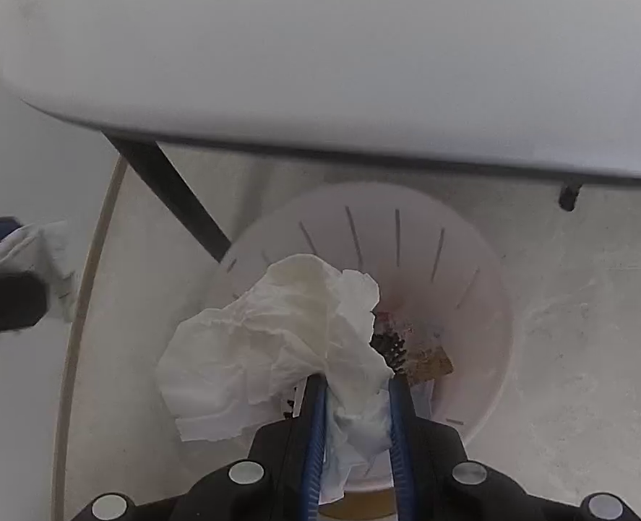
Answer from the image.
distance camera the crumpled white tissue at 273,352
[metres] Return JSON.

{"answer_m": 0.12}

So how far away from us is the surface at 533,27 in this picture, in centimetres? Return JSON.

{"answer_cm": 13}

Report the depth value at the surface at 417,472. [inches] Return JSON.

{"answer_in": 3}

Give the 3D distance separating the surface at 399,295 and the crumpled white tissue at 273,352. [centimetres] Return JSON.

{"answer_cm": 42}

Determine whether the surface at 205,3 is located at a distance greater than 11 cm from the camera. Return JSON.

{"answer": true}

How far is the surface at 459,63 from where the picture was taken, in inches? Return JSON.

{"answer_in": 5}

